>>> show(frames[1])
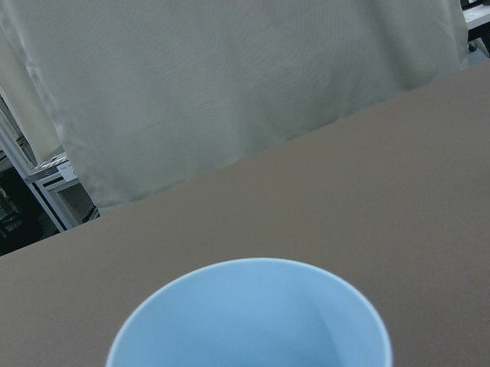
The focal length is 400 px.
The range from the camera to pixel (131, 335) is 13.7 cm.
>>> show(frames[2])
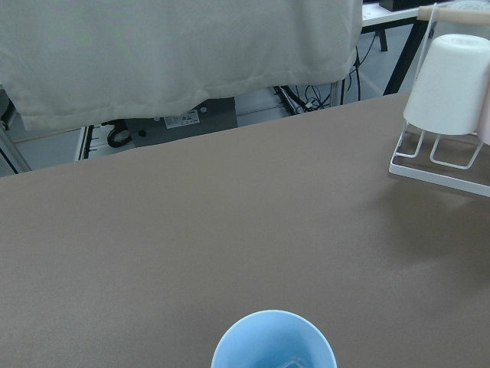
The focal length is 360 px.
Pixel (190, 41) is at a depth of 102.3 cm.
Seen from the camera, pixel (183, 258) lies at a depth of 38.7 cm.
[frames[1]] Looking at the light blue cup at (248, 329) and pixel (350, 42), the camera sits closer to the light blue cup at (248, 329).
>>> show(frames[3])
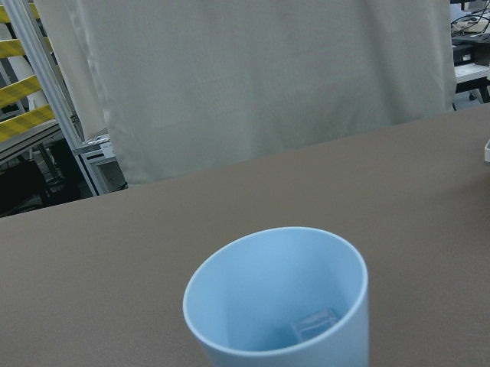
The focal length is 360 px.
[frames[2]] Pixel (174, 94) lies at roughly 110.5 cm from the camera.
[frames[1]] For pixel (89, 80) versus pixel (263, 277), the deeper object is pixel (89, 80).
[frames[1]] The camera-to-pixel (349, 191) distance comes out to 32.6 cm.
